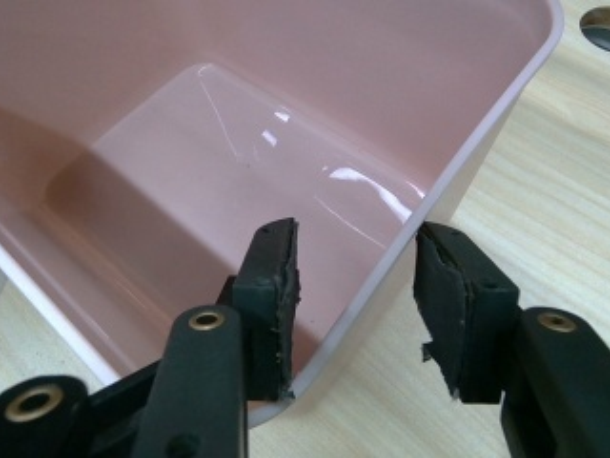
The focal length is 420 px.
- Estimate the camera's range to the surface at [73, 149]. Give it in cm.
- 25.8 centimeters
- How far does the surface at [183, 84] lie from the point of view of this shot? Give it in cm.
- 28.1 centimeters
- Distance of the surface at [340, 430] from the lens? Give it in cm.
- 18.8 centimeters
